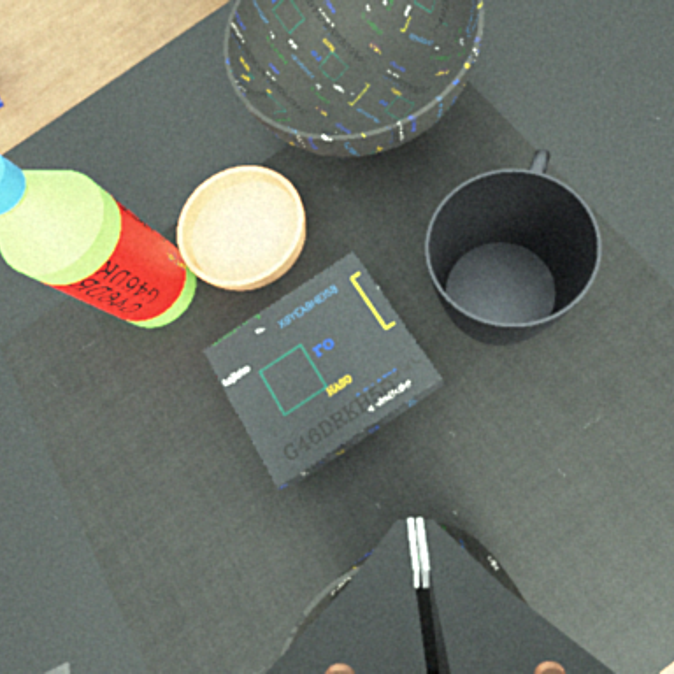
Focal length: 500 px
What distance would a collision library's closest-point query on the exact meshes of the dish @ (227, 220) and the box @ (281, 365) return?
27 millimeters

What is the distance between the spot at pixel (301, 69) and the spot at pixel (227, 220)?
140 millimeters

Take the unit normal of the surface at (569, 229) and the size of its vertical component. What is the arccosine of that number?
85 degrees

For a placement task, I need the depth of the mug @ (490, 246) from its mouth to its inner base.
77 millimeters

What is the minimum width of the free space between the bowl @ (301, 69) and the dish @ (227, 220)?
28 millimeters

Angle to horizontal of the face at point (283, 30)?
52 degrees

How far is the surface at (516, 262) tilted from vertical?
90 degrees

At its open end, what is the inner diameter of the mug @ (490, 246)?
93 millimeters

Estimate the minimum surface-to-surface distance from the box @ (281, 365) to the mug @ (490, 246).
27 millimeters

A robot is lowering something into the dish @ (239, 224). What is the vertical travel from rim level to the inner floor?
13 millimeters

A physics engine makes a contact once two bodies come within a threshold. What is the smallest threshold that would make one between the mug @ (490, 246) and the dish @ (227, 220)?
108 millimeters

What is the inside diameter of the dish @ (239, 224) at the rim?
92 millimeters

